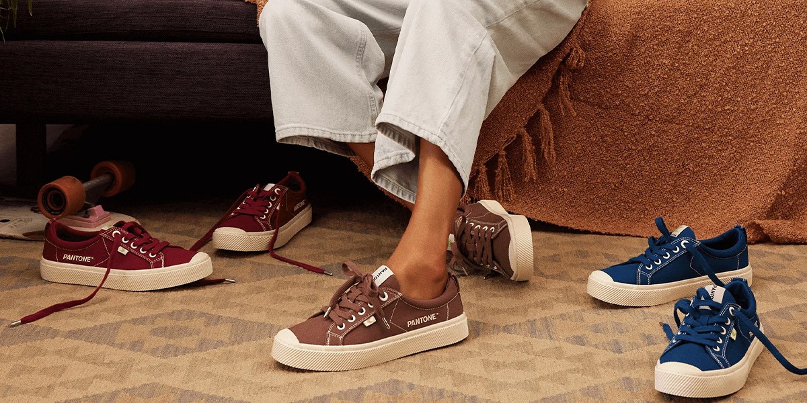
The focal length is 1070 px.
How much jaw opening does the burgundy sneaker at (116, 262) require? I need it in feet. Leave out the unit.
=> 0.3
Compared to 0.7 ft, is the blue sneaker at (673, 266) wider?
=> no
Looking at this photo, what's the depth of the skateboard truck at (85, 193)? I need it in feet. Leave out the unit.
=> 5.7
Which lies at a shorter distance from the camera: the brown sneaker at (372, 325) or the burgundy sneaker at (116, 262)?
=> brown sneaker
Give me the longest visible dimension of the burgundy sneaker at (116, 262). I need it in feet. Leave out the unit.
=> 0.9
Sanity check: how long is the brown sneaker at (372, 325) really? I need it in feet. Leave out the unit.
=> 0.8
